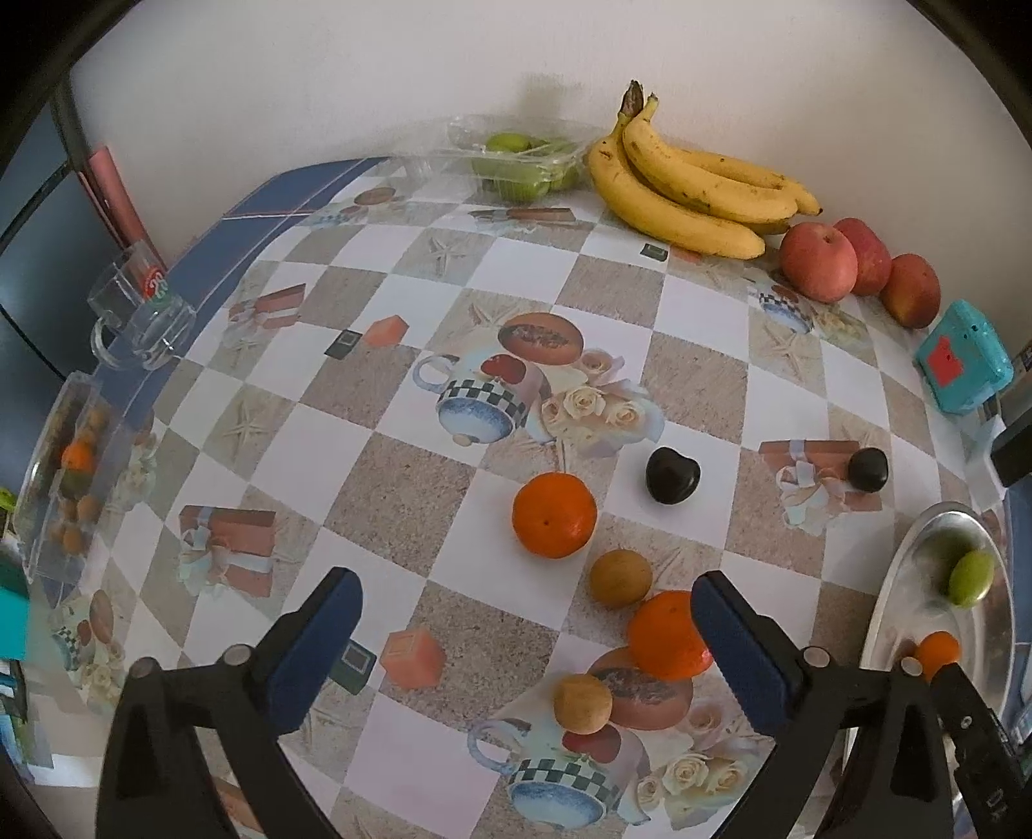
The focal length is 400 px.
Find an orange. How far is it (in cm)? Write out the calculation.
Pixel: (553, 508)
Edge pixels: (516, 535), (591, 494)
Span in pixels = sqrt((591 - 516)^2 + (535 - 494)^2) = 85 px
Physical span: about 3.6 cm
Depth = focal length * physical span / span in pixels = 400 * 3.6 / 85 = 16.9 cm
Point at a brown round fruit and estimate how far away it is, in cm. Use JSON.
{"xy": [621, 575], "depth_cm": 15.7}
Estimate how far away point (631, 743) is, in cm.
13.9
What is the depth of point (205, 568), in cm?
18.0
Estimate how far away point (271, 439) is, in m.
0.22
